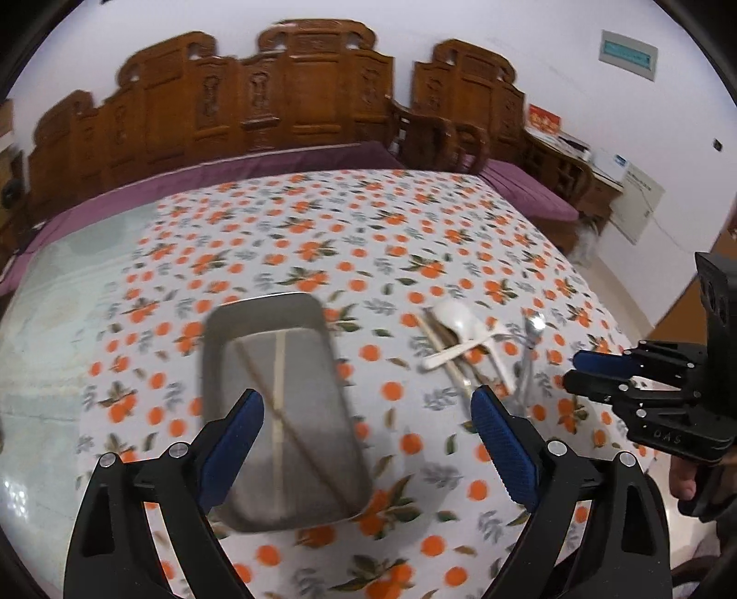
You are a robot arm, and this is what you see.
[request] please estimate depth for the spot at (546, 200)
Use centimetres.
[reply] Roughly 93.3 cm.
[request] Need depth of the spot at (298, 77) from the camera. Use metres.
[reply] Approximately 0.870 m.
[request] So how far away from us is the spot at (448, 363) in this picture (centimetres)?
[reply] 30.0 cm.
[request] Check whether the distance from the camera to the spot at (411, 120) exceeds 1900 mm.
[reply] nope
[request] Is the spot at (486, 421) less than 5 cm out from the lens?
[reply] nope
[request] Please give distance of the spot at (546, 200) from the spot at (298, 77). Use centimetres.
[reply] It's about 117.1 cm.
